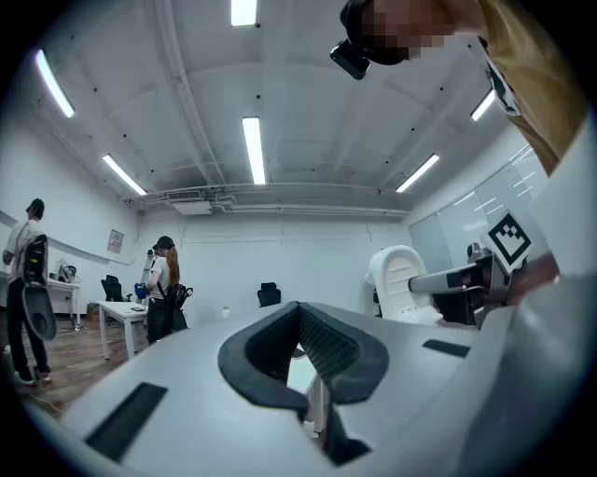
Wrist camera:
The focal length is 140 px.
[request] how much further back is pixel column 308, row 214 compared to pixel column 231, row 158
Report lengths in meters. Reply in plain English.
[reply] Close to 1.16 meters.
[request] Find the depth of pixel column 385, row 175. Report lengths in meters. Reply in plain English.
[reply] Depth: 3.42 meters.
[request] Guess how far pixel column 374, row 251 is from the lens. Report lengths in meters. Reply in plain English.
[reply] It's roughly 3.64 meters from the lens.
[request] Now find how far pixel column 231, row 158 is from pixel column 308, row 214. Report lengths in meters. Reply in plain English.
[reply] Estimated: 2.30 meters.
[request] Depth to pixel column 229, row 243, please. Report lengths in meters. Reply in plain English.
[reply] It's 3.19 meters away.
[request] What's the camera depth reading for pixel column 245, row 224? Report lengths in meters. Reply in plain English.
[reply] 3.41 meters or so.
